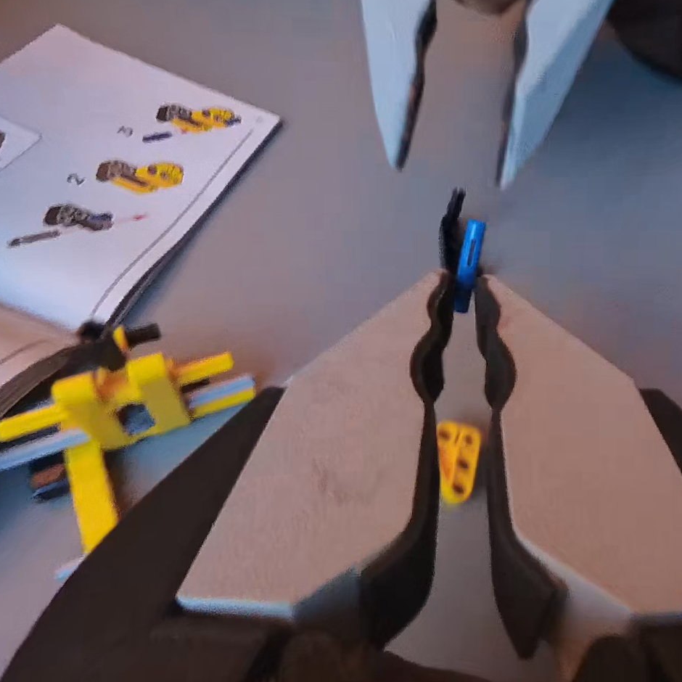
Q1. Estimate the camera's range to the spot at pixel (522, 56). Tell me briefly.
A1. Estimated at 154 mm.

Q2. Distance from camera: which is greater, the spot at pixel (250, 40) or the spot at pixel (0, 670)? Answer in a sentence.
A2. That's the spot at pixel (250, 40).

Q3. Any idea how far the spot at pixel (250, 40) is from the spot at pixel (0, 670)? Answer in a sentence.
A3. I get 253 mm.

